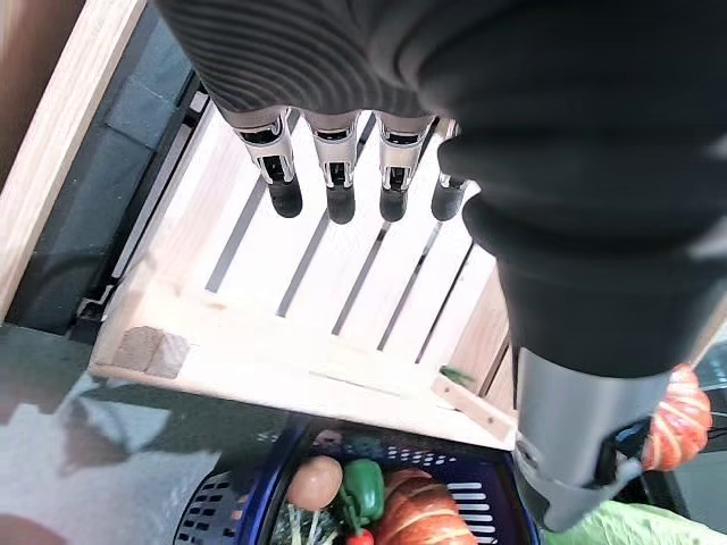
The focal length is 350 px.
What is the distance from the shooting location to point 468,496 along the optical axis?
0.619 m

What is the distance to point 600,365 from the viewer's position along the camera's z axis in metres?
0.067

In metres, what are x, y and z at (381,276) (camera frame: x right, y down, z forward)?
(0.012, -0.022, 0.453)

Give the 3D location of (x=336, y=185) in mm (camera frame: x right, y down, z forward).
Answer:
(-16, -50, 165)

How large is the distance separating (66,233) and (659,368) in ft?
0.887

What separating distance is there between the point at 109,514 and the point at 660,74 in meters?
0.726

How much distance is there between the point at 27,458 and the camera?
47.9 centimetres

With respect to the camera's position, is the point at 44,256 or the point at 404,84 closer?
the point at 404,84

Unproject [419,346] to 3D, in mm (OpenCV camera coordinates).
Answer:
(71, 78, 522)

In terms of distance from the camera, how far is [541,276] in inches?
2.49

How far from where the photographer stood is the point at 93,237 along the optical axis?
0.213 metres

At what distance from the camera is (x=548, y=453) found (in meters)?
0.082

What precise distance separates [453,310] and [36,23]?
49.2cm

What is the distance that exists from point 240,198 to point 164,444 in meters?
0.463

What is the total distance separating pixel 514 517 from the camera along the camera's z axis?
565 mm

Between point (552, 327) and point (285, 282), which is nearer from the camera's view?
point (552, 327)

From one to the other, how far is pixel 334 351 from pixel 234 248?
16.6 cm

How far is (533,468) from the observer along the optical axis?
8.6 centimetres

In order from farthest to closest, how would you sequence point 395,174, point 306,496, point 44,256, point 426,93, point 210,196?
1. point 306,496
2. point 210,196
3. point 44,256
4. point 395,174
5. point 426,93

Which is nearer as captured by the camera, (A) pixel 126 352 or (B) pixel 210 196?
(A) pixel 126 352

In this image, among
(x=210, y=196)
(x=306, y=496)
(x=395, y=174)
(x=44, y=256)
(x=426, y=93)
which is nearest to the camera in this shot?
(x=426, y=93)

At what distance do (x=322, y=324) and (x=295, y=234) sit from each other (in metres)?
0.112

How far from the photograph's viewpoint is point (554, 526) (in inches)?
3.61
